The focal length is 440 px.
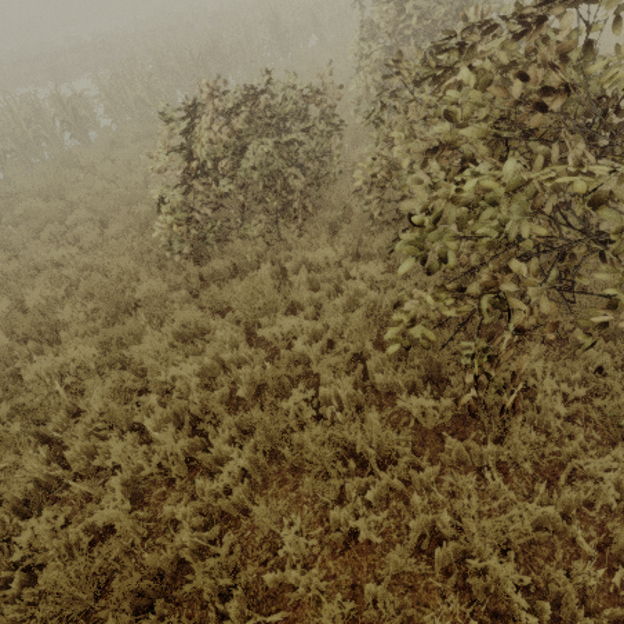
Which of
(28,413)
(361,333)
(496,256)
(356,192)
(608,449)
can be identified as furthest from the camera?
(356,192)

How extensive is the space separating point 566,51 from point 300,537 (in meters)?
4.33

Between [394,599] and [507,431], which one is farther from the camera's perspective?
[507,431]

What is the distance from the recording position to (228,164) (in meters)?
6.81

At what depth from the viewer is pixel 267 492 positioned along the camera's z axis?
15.1 ft

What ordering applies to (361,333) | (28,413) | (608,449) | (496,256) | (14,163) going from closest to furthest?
1. (496,256)
2. (608,449)
3. (361,333)
4. (28,413)
5. (14,163)

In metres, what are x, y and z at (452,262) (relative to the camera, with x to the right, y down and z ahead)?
(1.10, -0.39, 3.36)

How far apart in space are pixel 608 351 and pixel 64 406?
6.41m

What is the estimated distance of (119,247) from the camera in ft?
25.9

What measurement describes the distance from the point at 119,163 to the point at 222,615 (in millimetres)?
10601

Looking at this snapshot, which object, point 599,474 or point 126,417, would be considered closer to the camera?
point 599,474

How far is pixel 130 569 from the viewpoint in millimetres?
4022

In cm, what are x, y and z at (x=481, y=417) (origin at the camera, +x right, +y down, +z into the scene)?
(165, 101, 423)

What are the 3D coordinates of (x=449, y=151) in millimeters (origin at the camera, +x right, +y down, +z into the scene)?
(1303, -1524, 3995)

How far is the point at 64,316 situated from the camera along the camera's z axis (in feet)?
21.8

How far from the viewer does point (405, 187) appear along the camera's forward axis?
4.20 metres

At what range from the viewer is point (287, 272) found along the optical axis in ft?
21.8

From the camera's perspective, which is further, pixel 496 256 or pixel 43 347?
pixel 43 347

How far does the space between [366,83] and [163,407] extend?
7.58 meters

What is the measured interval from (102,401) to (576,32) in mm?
6034

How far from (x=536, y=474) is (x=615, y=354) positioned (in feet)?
5.02

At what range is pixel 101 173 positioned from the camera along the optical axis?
11.6 m

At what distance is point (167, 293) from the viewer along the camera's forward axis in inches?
282
